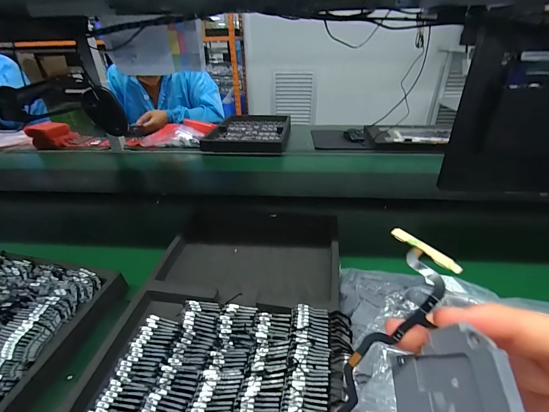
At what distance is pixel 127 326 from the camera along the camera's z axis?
1.286ft

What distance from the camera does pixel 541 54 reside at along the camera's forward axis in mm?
501

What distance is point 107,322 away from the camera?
44.2 centimetres

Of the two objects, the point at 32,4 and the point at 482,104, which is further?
the point at 32,4

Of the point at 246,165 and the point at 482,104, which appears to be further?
the point at 246,165

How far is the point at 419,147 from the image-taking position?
98.2 centimetres

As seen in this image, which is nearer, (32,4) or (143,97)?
(32,4)

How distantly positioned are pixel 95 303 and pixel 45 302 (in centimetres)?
6.6

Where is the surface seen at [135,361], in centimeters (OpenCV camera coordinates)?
(-16.7, 18.7, 34.3)

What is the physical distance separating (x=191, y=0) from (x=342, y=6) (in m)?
0.396

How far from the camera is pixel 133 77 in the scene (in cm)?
135.9

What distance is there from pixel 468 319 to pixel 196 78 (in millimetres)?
1477

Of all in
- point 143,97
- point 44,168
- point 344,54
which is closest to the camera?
point 44,168

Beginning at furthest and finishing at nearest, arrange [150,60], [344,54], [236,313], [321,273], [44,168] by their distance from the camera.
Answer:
[344,54], [44,168], [150,60], [321,273], [236,313]

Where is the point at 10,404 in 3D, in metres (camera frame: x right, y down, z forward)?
(-0.292, 0.220, 0.316)

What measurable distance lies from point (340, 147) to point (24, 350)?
0.951 metres

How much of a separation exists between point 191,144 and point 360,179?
618 mm

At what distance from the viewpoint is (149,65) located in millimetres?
927

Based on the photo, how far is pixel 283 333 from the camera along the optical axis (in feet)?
1.190

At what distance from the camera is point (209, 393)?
1.005 ft

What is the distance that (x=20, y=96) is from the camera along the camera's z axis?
0.785m

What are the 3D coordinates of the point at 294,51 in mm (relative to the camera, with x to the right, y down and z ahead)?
(180, -1411, 2612)

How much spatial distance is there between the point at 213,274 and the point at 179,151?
2.296 feet
